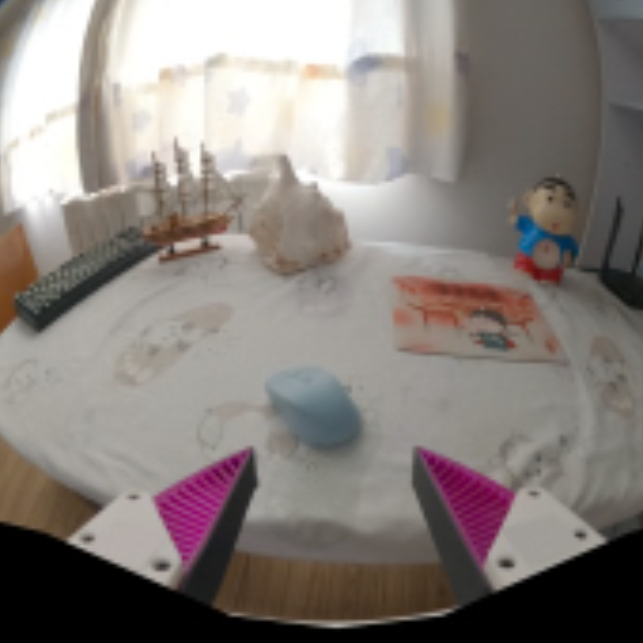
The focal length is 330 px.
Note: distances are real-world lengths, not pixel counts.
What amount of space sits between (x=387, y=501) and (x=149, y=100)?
3.633 feet

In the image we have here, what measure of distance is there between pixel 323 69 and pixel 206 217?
441 millimetres

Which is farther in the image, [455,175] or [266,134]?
[266,134]

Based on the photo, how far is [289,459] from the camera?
0.883ft

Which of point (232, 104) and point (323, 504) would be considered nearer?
point (323, 504)

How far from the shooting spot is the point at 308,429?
0.28 metres

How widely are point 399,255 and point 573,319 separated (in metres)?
0.36

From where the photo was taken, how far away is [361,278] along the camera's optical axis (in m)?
0.55

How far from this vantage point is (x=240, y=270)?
0.56m

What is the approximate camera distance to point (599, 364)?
1.178ft

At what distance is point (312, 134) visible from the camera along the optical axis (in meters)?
0.70

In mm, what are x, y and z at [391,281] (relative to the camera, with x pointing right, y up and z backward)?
(116, 67, -540)

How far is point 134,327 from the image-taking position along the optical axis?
418 millimetres

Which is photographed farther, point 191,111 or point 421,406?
point 191,111

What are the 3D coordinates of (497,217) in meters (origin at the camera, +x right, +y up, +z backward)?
(0.494, 0.298, -0.810)

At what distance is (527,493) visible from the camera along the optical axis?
8.9 cm

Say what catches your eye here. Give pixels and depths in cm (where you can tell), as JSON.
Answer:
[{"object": "table", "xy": [141, 380], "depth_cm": 33.7}, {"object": "curtained window", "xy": [274, 39]}]

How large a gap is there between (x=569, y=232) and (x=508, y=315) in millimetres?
236
